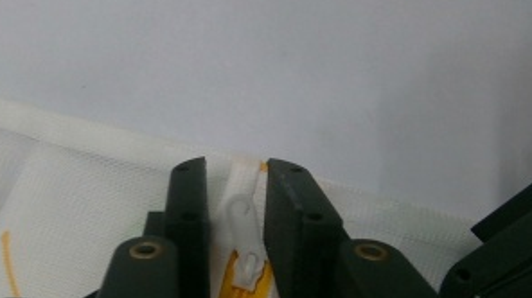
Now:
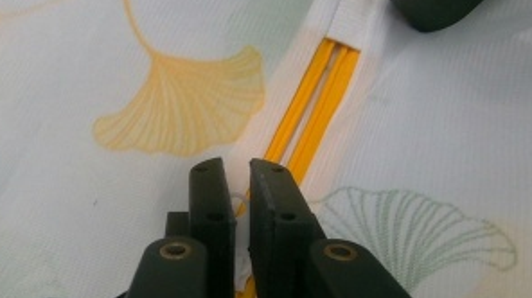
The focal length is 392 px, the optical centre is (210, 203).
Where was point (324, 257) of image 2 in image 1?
on the gripper
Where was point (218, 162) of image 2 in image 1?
on the gripper
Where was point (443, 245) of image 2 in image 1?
out of view
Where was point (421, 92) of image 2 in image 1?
out of view
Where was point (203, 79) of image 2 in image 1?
out of view
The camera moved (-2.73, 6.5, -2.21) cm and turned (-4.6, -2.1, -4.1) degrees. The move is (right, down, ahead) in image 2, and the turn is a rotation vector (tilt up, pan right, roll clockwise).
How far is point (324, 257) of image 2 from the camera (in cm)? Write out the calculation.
Match in image 1: it moves with the camera, so can't triangulate
Depth by eye: about 6.7 cm
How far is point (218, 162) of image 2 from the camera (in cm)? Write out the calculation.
Match in image 1: it moves with the camera, so can't triangulate
Depth by eye: about 9.7 cm
